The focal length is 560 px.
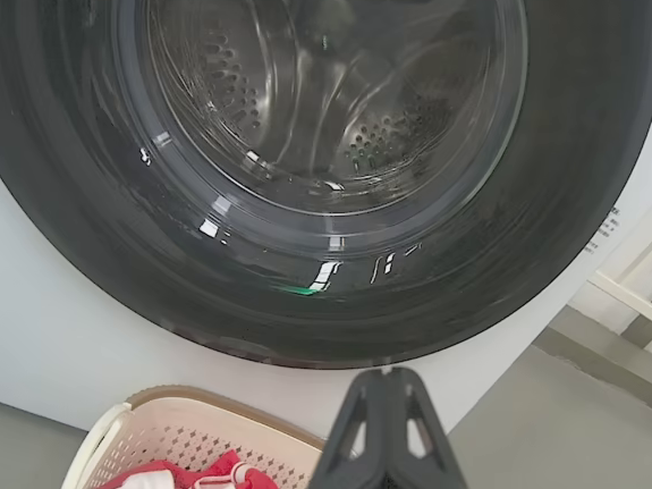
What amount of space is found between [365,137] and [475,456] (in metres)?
0.69

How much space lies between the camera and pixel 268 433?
1.893 feet

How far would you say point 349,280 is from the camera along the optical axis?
1.628 ft

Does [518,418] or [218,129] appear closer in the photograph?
[218,129]

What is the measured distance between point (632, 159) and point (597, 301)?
1.50 m

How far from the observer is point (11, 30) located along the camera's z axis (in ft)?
1.33

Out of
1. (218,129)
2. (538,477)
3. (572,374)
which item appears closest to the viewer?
(218,129)

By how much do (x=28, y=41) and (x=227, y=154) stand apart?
0.508ft

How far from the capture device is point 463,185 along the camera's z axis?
46.4 centimetres

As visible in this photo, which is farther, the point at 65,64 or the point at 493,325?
the point at 493,325

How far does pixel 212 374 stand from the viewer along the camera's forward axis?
56.2cm

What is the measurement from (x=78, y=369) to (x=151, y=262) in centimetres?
17.4

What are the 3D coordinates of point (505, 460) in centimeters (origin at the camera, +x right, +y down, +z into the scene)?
(33.5, 40.3, 95.9)

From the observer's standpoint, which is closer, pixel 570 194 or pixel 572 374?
pixel 570 194

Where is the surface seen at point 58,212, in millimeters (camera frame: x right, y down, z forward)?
(-201, -22, 457)

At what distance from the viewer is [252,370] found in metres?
0.56

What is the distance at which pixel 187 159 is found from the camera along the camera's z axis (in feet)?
1.63

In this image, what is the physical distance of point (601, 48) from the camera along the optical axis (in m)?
0.38

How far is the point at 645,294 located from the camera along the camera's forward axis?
1665mm

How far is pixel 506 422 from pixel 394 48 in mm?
872

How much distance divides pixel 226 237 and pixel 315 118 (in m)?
0.12

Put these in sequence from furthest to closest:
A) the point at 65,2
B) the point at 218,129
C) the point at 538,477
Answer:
the point at 538,477
the point at 218,129
the point at 65,2

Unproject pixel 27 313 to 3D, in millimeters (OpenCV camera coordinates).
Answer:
(-270, 65, 538)
